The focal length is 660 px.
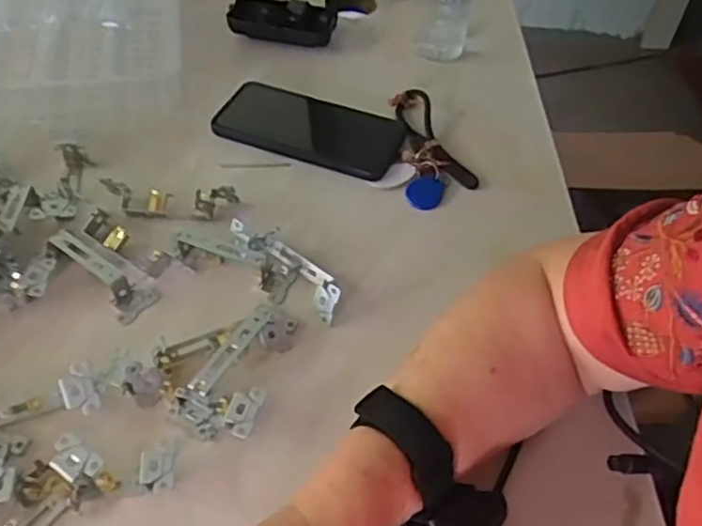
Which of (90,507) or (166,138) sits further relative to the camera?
(166,138)

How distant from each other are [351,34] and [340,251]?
1.057ft

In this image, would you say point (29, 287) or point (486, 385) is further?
point (29, 287)

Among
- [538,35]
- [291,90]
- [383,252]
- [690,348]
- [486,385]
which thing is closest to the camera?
[690,348]

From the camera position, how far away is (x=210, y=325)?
48.3 cm

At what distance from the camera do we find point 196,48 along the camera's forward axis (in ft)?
2.159

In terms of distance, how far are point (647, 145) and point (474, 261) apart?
93.9 cm

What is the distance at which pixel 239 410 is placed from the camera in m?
0.412

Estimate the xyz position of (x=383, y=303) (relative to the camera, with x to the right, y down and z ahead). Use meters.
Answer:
(0.025, 0.031, 0.499)

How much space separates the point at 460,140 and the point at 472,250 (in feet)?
0.468

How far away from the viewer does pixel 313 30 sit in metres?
0.694

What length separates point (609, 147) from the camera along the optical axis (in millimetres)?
1300

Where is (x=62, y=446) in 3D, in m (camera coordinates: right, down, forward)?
(-0.167, 0.107, 0.391)

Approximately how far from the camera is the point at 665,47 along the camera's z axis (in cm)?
236.2

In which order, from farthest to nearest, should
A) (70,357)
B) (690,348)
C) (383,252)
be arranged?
(383,252)
(70,357)
(690,348)

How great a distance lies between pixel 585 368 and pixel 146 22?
1.648 feet

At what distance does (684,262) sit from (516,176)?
0.292m

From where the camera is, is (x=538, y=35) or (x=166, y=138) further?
(x=538, y=35)

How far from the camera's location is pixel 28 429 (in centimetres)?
42.1

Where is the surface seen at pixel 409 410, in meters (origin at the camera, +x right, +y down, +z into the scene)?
(0.031, 0.078, 0.344)

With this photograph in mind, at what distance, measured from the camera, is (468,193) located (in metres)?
0.576

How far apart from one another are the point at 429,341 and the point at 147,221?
0.273 m

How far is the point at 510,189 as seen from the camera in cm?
58.5
